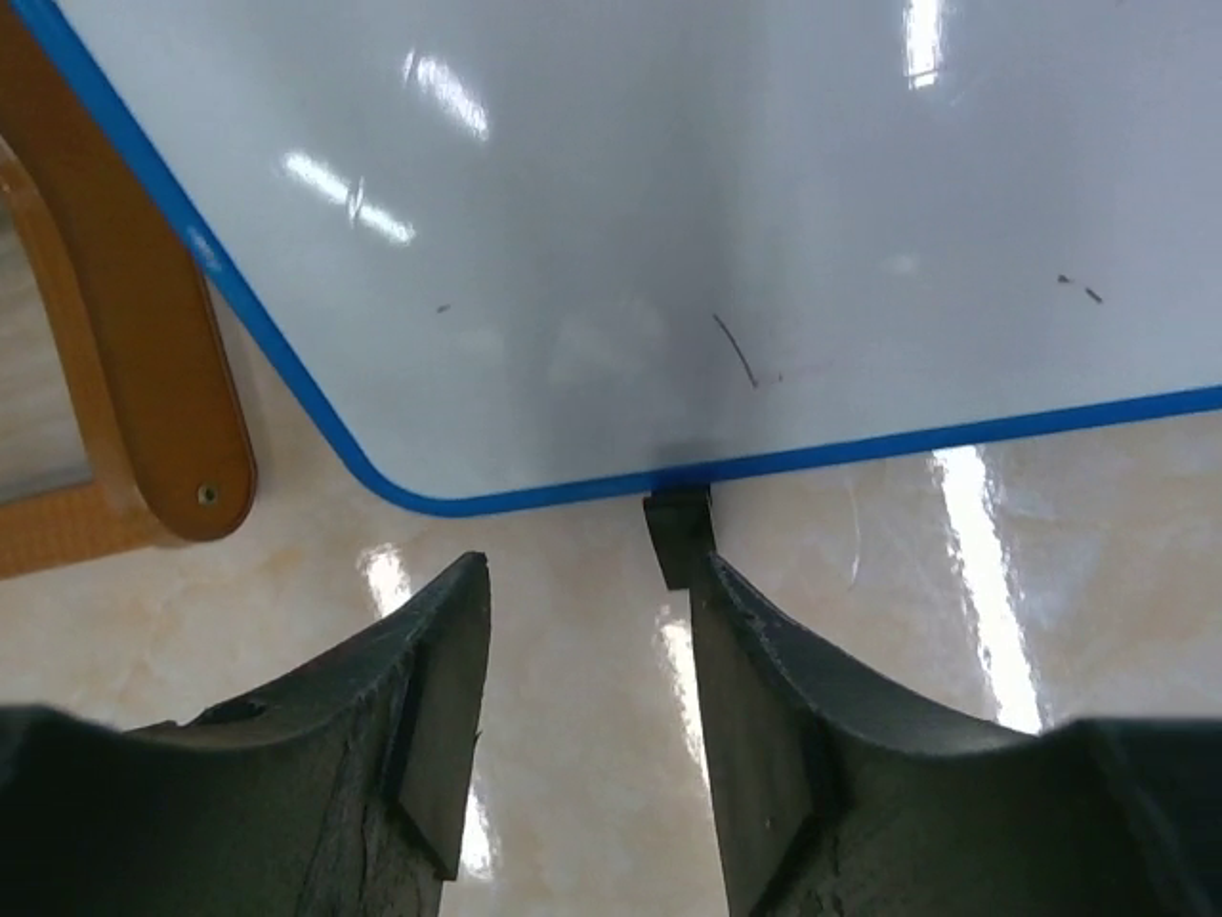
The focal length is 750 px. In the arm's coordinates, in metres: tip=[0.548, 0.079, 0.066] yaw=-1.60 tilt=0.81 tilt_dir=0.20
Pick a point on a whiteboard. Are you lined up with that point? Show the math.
Whiteboard: pixel (554, 249)
Where the gripper would land, going straight down: (628, 533)
Error right in the picture ≈ -0.003 m
Error up in the picture ≈ 0.058 m
Picture right, in the arm's axes = (cos(yaw), sin(yaw)) = (cos(-1.60), sin(-1.60)) = (-0.029, -1.000)
Picture up, in the arm's axes = (-sin(yaw), cos(yaw)) = (1.000, -0.029)
Move = error right · picture right + error up · picture up = -0.003 · (-0.029, -1.000) + 0.058 · (1.000, -0.029) = (0.058, 0.001) m
New position = tip + move = (0.548, 0.079) + (0.058, 0.001) = (0.606, 0.080) m
Distance to move = √(0.058² + 0.001²) = 0.058 m
Lined up (within 0.02 m)? 0.058 ≥ 0.02, so no
